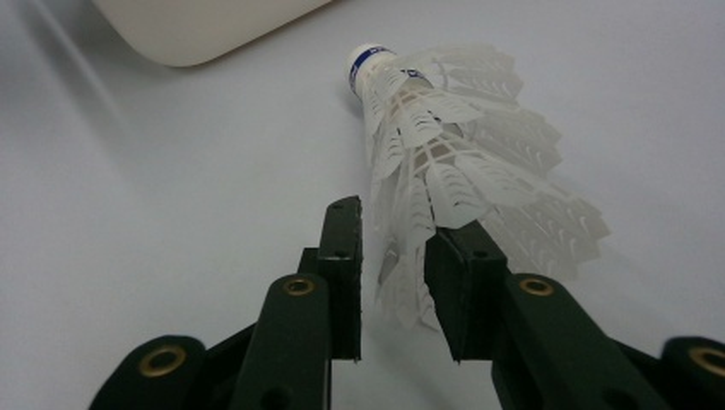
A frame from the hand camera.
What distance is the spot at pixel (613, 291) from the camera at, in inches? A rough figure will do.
5 in
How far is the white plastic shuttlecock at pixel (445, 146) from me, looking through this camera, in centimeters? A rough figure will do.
9 cm
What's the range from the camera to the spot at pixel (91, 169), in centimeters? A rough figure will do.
17 cm
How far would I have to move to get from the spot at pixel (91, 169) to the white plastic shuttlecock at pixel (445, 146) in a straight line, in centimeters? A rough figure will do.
17 cm
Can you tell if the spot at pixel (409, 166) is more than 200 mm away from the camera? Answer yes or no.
no
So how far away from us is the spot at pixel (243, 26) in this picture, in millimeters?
202 mm
